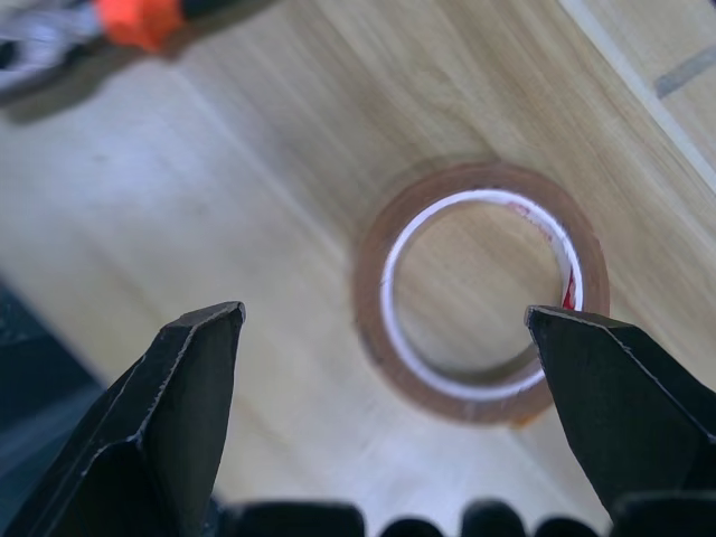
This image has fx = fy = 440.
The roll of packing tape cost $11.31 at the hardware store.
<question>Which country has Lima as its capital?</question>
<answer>Peru</answer>
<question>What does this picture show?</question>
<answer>It shows a gripper's dark fingers above a light wood-patterned surface with a roll of brown tape and part of a hand tool on it.</answer>
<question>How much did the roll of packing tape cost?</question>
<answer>It cost $11.31.</answer>
<question>Less than 4 in from the camera: is that where the point at (366, 415) is?</question>
<answer>no</answer>
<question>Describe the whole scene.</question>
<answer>A roll of brown tape lies flat on a light wood-patterned surface, with two dark gripper fingers reaching in from the bottom of the view. Part of a tool with a black and orange handle is visible in the top left corner. The lower left is dark and blurry.</answer>
<question>Guess how far the tape at (375, 293) is from the lens. Answer in inches.</question>
<answer>about 6.9 in</answer>
<question>Where along the depth axis is the point at (590, 280), counting from the camera? Answer in inches.</question>
<answer>about 7.3 in</answer>
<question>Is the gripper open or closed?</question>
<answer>It is open.</answer>
<question>Estimate how far from the lens the point at (542, 27) is. Answer in inches.</question>
<answer>about 7.2 in</answer>
